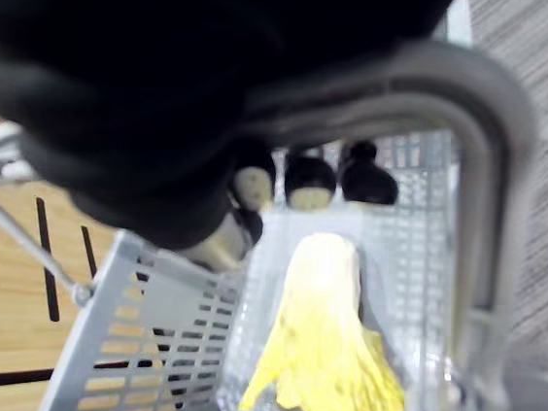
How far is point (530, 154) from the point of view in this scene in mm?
57

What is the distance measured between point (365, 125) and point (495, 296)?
6.0 cm

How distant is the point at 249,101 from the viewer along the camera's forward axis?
6.4 cm

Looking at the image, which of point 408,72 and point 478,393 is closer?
point 408,72

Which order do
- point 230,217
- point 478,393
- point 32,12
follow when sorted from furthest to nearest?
1. point 478,393
2. point 230,217
3. point 32,12

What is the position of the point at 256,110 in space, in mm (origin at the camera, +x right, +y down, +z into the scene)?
(-4, -22, 66)

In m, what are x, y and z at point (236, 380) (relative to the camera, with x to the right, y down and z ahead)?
(-0.040, 0.184, 0.305)

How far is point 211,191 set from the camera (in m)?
0.072

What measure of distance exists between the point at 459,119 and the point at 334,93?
0.92 inches

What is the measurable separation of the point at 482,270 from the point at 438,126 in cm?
4.2

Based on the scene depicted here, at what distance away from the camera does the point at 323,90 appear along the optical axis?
61 mm

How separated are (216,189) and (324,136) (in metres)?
0.033

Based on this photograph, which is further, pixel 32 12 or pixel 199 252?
pixel 199 252

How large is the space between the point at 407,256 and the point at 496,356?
167mm

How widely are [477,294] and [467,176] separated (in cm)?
4.2

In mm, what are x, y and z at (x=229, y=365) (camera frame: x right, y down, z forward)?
(-48, 172, 310)

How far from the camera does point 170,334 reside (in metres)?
0.247

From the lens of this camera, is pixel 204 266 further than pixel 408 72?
Yes

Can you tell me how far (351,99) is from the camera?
63 mm

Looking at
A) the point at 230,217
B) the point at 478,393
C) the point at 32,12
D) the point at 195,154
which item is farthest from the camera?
the point at 478,393

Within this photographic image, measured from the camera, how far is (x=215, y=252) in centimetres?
9.0

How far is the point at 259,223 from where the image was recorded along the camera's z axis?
4.41 inches

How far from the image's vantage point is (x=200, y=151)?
61mm
